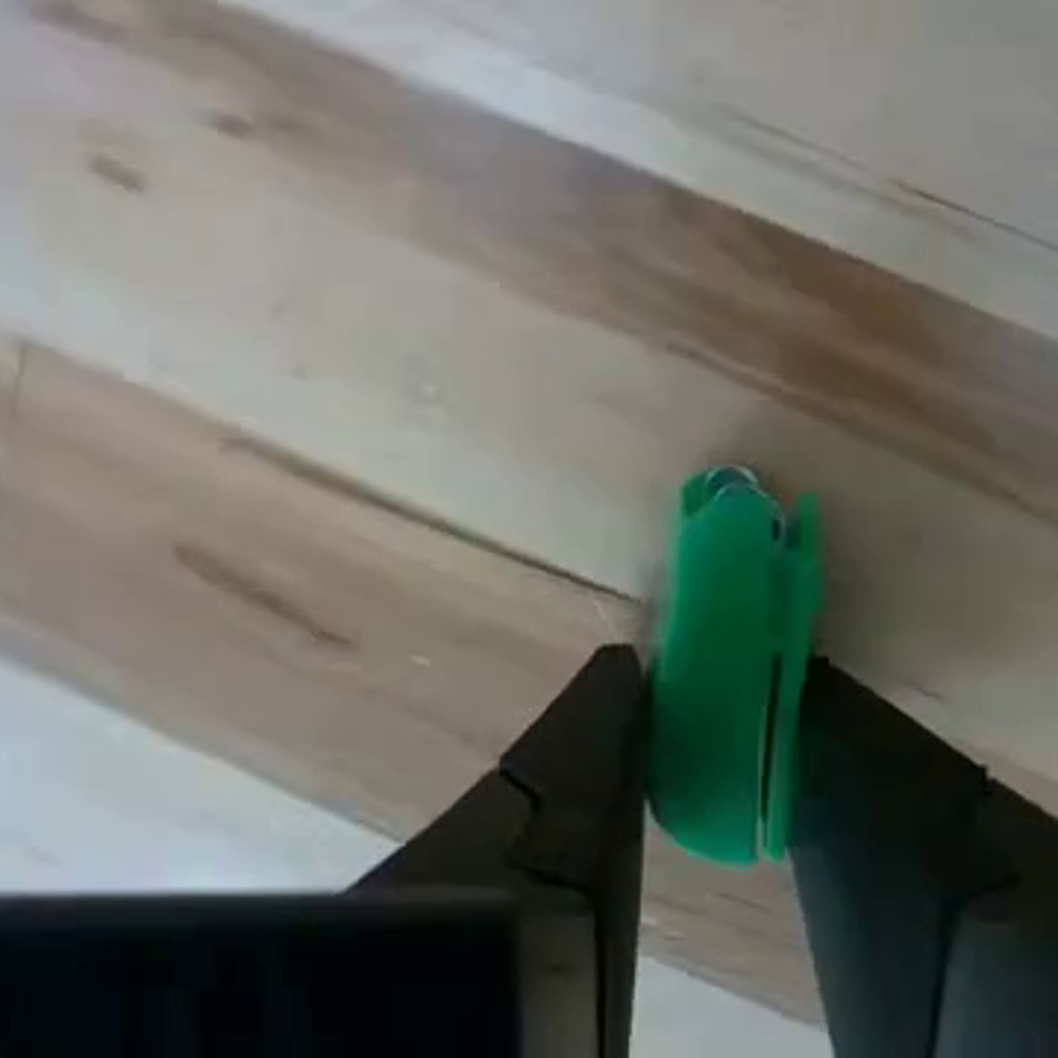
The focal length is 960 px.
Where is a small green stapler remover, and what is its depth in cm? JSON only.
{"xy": [730, 692], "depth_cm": 8.9}
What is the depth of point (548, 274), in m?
0.089
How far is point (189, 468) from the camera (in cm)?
10.0
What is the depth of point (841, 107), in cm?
8.2
